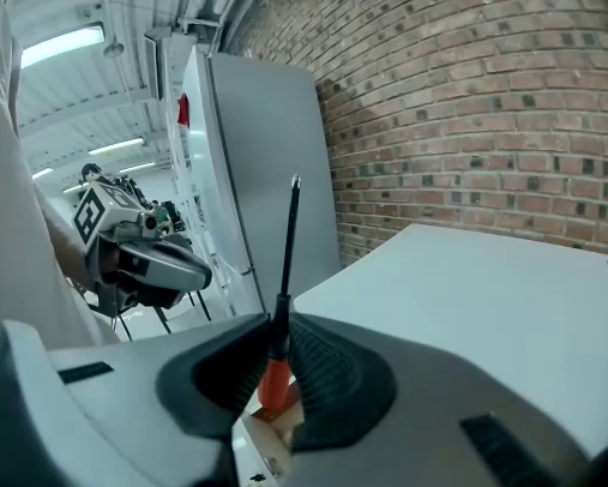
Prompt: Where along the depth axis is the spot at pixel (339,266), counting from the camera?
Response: about 106.6 cm

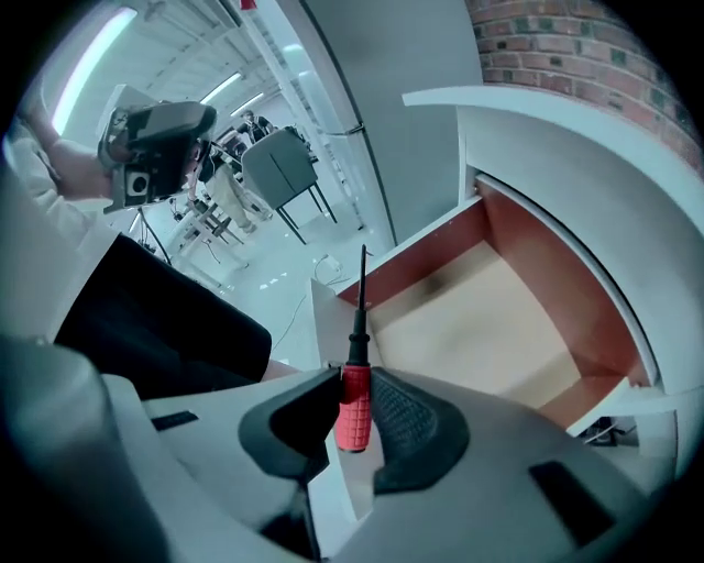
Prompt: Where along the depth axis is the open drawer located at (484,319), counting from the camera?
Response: about 22.3 cm

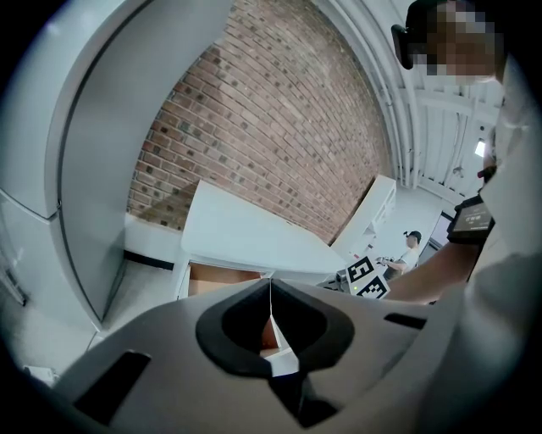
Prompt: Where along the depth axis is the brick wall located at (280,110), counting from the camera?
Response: about 70.4 cm

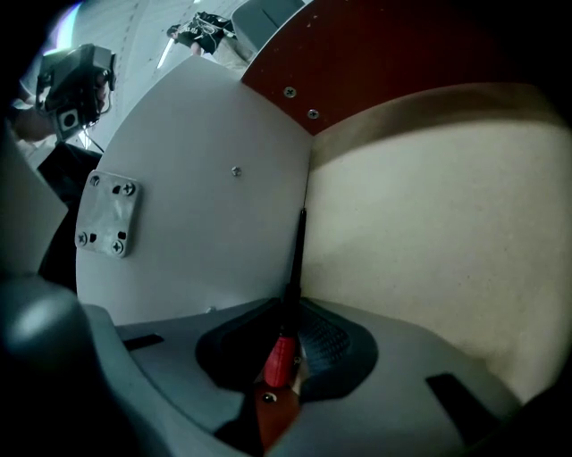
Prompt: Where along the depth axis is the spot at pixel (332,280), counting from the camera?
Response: about 10.1 cm

